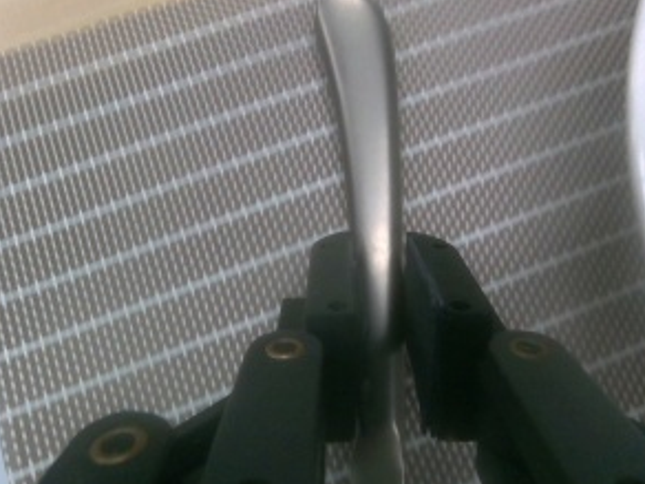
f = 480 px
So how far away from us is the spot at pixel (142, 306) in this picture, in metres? 0.111 m.
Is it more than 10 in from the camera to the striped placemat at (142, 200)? No.
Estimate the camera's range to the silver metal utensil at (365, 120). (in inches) 4.0 in.
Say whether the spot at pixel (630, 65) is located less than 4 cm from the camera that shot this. No.
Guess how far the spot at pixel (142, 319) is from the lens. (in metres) 0.110 m.
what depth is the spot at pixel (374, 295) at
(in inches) 3.6 in.
